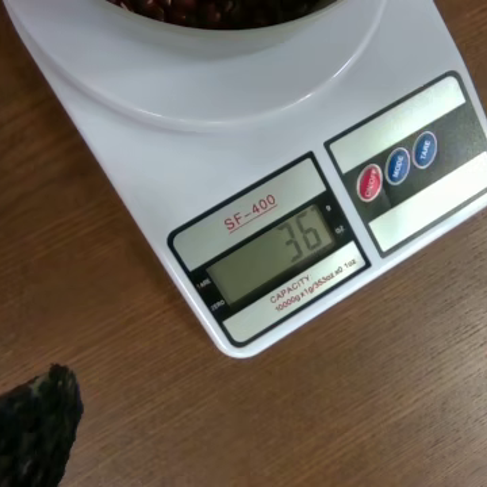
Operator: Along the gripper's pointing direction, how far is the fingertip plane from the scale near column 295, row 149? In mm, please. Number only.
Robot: 104
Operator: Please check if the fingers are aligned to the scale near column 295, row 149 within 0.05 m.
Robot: yep
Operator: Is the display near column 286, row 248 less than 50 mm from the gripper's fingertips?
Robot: nope
